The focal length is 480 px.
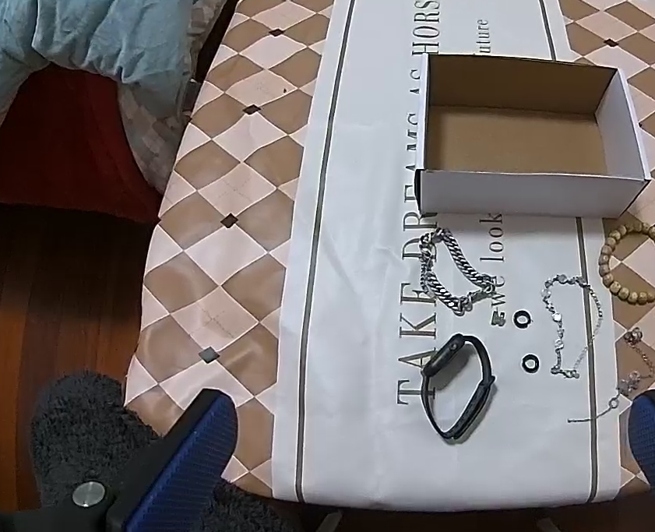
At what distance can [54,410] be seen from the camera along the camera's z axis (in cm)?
35.1

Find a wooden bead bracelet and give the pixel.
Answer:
(639,262)

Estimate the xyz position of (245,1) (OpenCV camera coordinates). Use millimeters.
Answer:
(-120, -332, 541)

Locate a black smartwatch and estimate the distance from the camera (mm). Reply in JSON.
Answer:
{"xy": [458, 387], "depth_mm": 342}

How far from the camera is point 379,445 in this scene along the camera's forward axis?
33.9cm

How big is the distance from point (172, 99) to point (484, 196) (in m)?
0.39

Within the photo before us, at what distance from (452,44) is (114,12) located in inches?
14.75

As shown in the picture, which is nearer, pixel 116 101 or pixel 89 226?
pixel 116 101

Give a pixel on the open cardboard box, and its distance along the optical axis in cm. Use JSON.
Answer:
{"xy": [532, 200], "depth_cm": 35.3}

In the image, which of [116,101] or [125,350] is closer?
[116,101]

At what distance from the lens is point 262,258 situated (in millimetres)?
406

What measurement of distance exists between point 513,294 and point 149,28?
0.46m

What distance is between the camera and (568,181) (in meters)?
0.32

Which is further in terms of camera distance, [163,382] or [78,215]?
[78,215]

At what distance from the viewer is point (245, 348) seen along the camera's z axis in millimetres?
383

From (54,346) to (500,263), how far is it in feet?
3.08

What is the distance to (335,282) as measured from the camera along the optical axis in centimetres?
38.8

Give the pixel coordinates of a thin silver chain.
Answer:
(571, 325)

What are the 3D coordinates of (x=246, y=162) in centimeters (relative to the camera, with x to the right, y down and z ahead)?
(-7.9, -9.6, 44.4)

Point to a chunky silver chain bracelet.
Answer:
(454, 274)

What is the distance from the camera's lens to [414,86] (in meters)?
0.44

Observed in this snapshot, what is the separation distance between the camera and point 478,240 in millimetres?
379
